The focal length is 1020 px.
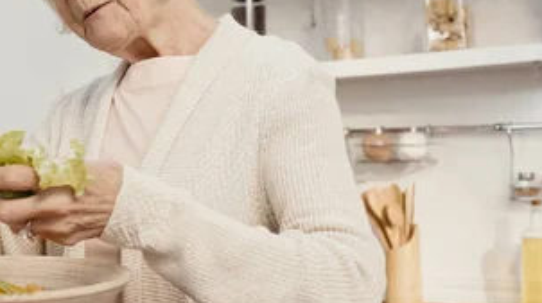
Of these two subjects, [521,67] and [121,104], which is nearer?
[121,104]

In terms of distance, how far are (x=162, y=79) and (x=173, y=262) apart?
1.48ft

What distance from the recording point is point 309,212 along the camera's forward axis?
1.22m

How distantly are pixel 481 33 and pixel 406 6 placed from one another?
240 millimetres

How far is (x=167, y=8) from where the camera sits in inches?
57.0

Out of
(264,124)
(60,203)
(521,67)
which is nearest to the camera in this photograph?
(60,203)

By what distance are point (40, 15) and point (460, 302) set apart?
1407 millimetres

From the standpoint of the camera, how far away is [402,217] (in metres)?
2.67

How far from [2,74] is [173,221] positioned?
182 centimetres

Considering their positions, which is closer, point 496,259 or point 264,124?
point 264,124

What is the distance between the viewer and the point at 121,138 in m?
1.46

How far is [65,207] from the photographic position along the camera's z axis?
101 cm

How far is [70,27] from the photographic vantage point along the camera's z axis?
1472 mm

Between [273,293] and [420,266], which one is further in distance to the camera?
[420,266]

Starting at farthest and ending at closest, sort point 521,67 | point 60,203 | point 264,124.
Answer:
point 521,67 > point 264,124 > point 60,203

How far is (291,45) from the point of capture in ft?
4.64

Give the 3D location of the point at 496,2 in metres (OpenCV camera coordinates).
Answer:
(0.61, -0.40, 2.73)

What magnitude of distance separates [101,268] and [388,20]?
6.11 feet

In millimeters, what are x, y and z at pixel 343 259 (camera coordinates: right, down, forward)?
(83, 122, 1165)

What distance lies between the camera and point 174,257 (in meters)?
1.05

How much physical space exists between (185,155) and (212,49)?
6.6 inches

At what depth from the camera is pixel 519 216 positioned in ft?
8.82

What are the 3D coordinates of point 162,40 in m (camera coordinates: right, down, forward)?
(-0.15, -0.16, 1.46)
